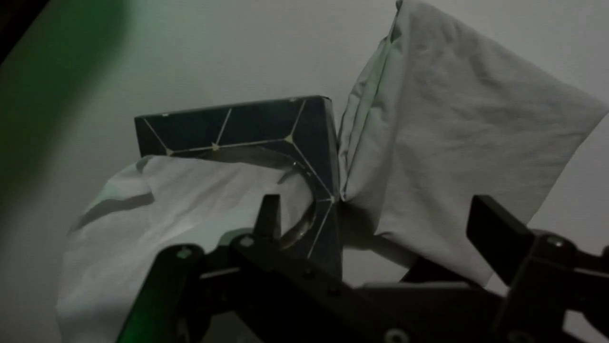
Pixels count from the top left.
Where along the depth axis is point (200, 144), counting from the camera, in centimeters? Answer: 20.0 cm
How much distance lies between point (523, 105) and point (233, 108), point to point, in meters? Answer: 0.233 m
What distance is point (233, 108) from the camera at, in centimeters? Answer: 19.7 cm
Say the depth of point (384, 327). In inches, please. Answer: 2.8 in
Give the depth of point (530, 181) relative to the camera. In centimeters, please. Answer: 29.3 cm
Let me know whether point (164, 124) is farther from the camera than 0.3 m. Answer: nope
